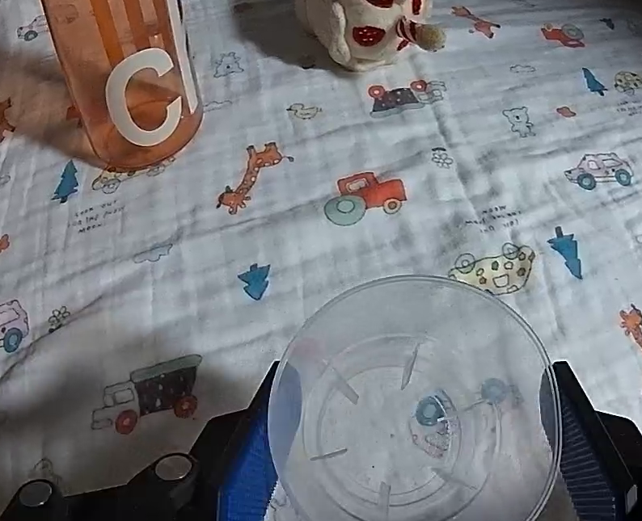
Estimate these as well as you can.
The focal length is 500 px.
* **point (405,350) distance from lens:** 11.5 cm
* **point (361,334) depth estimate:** 11.7 cm
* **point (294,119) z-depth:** 29.6 cm
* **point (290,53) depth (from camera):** 32.9 cm
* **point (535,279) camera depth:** 23.8 cm
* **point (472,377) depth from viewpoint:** 11.0 cm
